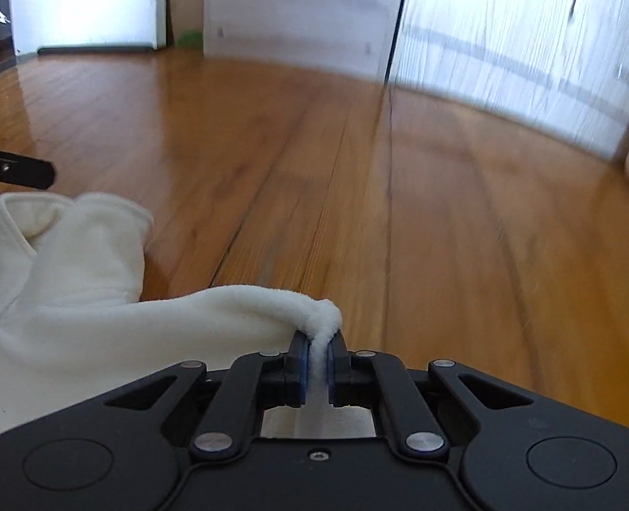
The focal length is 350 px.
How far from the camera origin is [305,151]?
0.438 m

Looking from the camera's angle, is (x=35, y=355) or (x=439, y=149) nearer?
(x=35, y=355)

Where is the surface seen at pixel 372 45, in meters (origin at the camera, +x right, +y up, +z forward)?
(0.123, 0.454, 0.672)

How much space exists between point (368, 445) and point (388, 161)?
423 millimetres

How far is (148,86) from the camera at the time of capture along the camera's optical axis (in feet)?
1.920

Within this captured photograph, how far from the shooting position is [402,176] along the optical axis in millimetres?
420

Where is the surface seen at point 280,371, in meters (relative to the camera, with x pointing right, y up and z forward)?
(-0.010, -0.033, 0.098)

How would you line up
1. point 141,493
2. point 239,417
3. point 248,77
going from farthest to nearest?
point 248,77 → point 239,417 → point 141,493

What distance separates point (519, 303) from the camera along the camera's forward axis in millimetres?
291

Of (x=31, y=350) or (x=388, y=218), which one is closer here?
(x=31, y=350)

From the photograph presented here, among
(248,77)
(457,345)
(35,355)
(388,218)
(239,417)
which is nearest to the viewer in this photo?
(239,417)

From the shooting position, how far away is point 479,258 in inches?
12.98

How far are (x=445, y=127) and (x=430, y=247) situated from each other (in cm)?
34.2

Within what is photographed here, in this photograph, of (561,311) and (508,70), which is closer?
(561,311)

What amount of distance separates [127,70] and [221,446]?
2.861ft

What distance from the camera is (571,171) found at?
1.795 feet

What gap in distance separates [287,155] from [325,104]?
0.199m

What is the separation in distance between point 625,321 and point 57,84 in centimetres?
112.9

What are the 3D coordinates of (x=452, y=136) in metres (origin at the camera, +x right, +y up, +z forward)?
(0.229, 0.199, 0.542)

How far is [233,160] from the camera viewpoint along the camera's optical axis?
0.406 m

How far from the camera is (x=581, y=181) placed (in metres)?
0.522

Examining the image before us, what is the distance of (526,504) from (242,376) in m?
0.069

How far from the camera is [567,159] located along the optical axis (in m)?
0.590
